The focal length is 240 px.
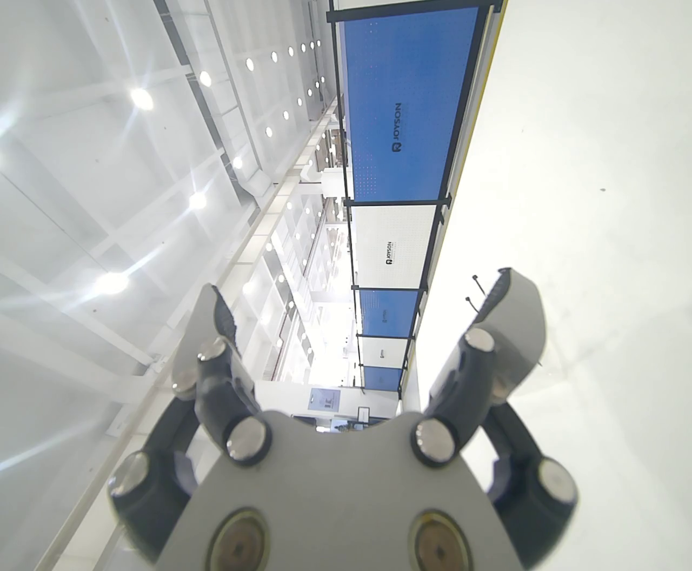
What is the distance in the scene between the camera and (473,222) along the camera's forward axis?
399mm

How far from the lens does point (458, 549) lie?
0.041 metres

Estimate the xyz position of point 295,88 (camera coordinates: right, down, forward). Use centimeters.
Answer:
(-147.0, -380.7, 512.9)

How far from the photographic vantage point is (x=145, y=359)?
10.216 feet

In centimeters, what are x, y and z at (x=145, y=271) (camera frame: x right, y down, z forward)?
(-267.3, 5.3, 294.3)

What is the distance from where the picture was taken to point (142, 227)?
2845 millimetres

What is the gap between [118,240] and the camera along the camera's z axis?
2.636 m

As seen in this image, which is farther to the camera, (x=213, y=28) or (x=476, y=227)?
(x=213, y=28)

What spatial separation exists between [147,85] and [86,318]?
2.637 metres

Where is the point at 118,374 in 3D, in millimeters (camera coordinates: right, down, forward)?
(-2991, 1302, 2923)

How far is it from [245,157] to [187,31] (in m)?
1.582

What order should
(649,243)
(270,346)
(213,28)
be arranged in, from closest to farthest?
(649,243)
(213,28)
(270,346)

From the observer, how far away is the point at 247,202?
4.379 m

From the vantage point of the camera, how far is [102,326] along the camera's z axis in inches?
102.91

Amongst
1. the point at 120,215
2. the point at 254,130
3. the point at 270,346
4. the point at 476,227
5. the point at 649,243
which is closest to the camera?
the point at 649,243

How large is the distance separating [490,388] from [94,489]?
4415 mm

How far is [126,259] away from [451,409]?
383.1 centimetres

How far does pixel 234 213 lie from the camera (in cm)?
410.7

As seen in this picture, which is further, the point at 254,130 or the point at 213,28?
the point at 254,130

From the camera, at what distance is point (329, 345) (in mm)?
5912

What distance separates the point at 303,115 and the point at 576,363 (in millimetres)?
6591

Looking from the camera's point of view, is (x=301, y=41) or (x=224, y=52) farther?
(x=301, y=41)

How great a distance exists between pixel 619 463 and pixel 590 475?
0.031 meters
